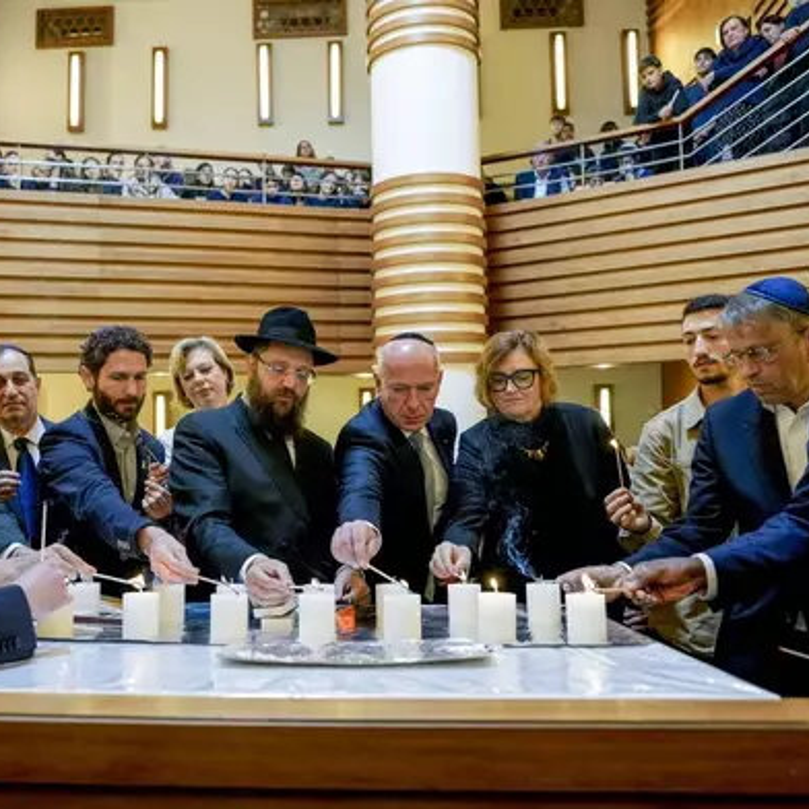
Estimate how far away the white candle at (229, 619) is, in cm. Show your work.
Endpoints: (232, 586), (232, 645)
True size ≈ 11.7 cm
Size in pixels = 645 − 586 = 59 px
Focal length ≈ 970 px
Depth = focal length × true size ÷ size in pixels = 970 × 11.7 ÷ 59 = 192.4 cm
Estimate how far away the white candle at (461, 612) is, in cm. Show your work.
Endpoints: (464, 582), (462, 639)
True size ≈ 11.9 cm
Size in pixels = √((464 − 462)² + (639 − 582)²) = 57 px
Depth = focal length × true size ÷ size in pixels = 970 × 11.9 ÷ 57 = 202.5 cm
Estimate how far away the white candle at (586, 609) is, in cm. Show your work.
Endpoints: (586, 573), (588, 645)
True size ≈ 14.2 cm
Size in pixels = √((588 − 586)² + (645 − 573)²) = 72 px
Depth = focal length × true size ÷ size in pixels = 970 × 14.2 ÷ 72 = 191.3 cm
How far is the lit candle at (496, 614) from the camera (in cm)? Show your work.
Endpoints: (497, 590), (496, 645)
True size ≈ 11.0 cm
Size in pixels = √((497 − 496)² + (645 − 590)²) = 55 px
Depth = focal length × true size ÷ size in pixels = 970 × 11.0 ÷ 55 = 194.0 cm
